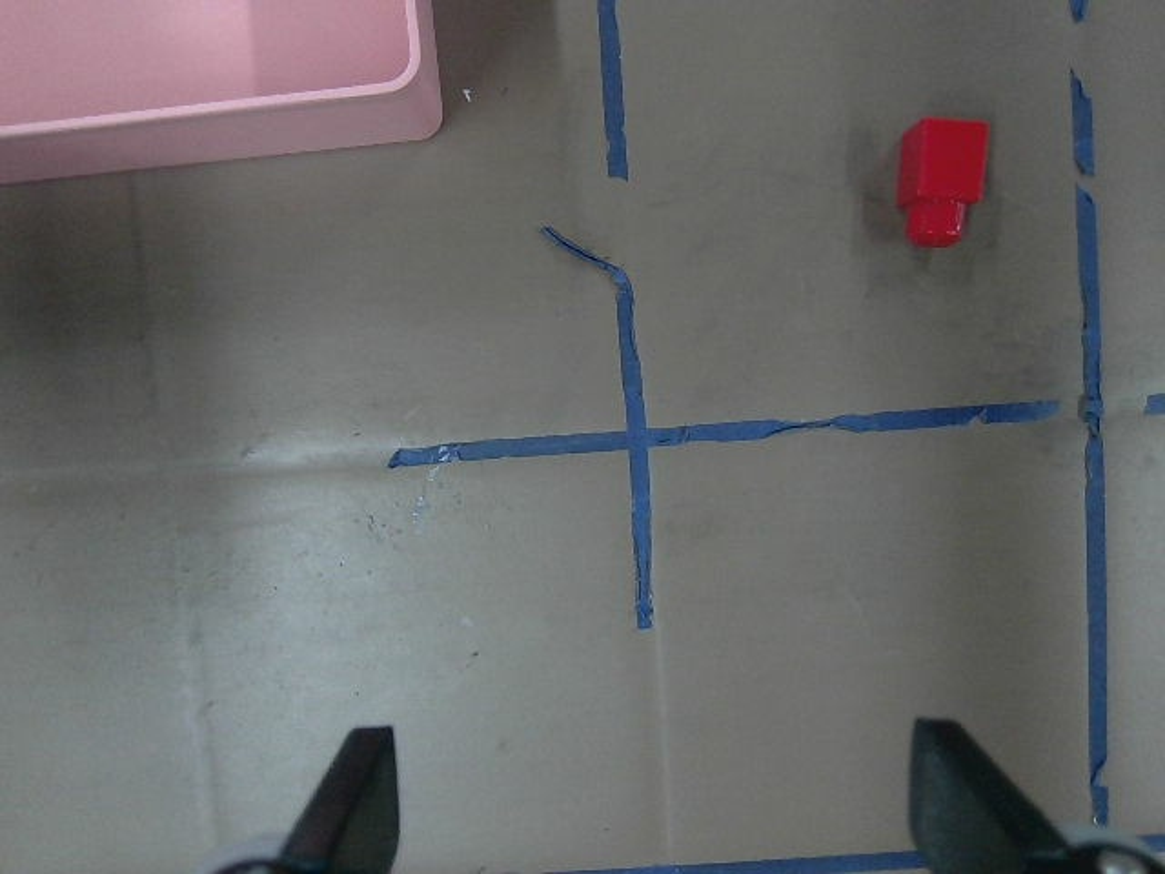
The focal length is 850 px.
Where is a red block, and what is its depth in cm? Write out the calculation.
Location: (943, 150)
Edges: (936, 247), (947, 118)
Apparent size = sqrt((947 - 936)^2 + (247 - 118)^2) = 129 px
True size ≈ 6.0 cm
Distance = focal length * true size / apparent size = 850 * 6.0 / 129 = 39.5 cm
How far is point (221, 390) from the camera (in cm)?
44.7
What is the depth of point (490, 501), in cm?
44.9
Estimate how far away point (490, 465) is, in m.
0.448
